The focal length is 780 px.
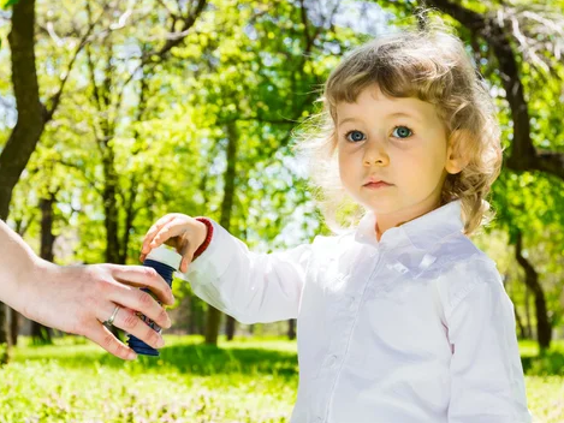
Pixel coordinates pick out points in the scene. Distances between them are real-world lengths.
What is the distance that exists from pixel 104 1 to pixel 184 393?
513 cm

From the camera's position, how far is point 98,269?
1.58 metres

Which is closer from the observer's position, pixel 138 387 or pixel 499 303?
pixel 499 303

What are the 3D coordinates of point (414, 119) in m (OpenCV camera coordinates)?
(0.36, -0.25, 2.11)

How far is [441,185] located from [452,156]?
0.10m

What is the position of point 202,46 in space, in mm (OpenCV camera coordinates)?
(-1284, -2674, 12562)

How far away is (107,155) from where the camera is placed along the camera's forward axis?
1603 cm

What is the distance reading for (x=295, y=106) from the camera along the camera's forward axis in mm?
10653

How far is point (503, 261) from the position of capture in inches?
1172

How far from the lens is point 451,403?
1846mm

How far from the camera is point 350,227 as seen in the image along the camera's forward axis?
8.41 feet

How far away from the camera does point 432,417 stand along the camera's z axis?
1.90 metres

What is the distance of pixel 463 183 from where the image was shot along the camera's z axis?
2343 mm

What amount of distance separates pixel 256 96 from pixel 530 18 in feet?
13.8

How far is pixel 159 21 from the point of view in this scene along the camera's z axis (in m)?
12.0

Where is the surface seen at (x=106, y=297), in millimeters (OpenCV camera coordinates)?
(-348, 170, 1537)

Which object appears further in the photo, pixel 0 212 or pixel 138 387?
pixel 0 212

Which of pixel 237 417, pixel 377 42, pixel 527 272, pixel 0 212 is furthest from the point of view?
pixel 527 272

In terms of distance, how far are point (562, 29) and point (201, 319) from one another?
37513 mm

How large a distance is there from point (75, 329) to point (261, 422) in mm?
3156

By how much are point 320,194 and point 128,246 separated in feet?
59.8

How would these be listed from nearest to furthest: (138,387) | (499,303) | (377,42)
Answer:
(499,303), (377,42), (138,387)

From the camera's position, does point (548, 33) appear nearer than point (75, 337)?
Yes
